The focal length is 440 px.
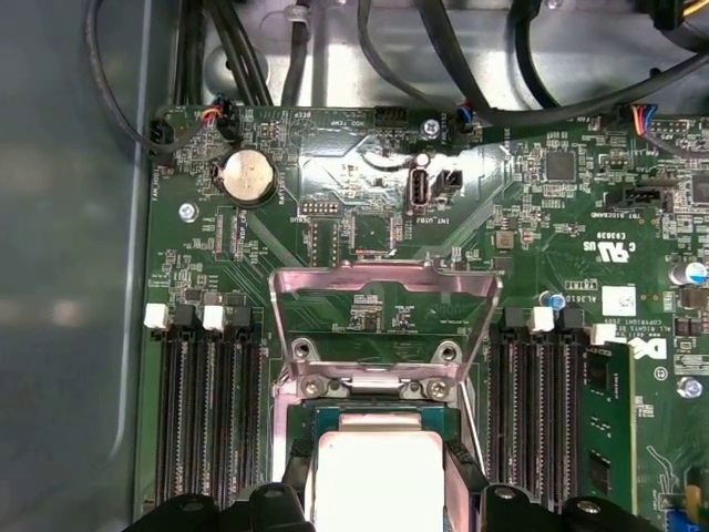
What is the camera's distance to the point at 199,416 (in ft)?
0.54

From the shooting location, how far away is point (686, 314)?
16.9cm

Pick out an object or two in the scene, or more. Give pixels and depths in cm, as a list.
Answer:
- green motherboard (332, 167): 17.3 cm

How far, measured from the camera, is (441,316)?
0.554 feet

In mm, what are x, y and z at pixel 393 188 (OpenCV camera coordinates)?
(15, -32, 173)

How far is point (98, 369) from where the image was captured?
0.14 meters

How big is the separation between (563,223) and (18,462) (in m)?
0.19

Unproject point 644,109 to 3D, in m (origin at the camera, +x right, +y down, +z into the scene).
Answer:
(0.104, -0.058, 0.155)

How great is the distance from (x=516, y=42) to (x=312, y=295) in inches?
5.41

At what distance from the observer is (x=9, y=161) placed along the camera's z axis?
0.342 feet

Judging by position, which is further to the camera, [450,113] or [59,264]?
[450,113]

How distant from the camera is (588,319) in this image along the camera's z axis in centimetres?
16.9

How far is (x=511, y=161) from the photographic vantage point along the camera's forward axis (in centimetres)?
17.3

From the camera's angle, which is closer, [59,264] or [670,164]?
[59,264]

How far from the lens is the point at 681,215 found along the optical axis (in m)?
0.17

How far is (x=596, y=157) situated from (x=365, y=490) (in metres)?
0.15

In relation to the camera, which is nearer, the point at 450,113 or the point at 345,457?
the point at 345,457
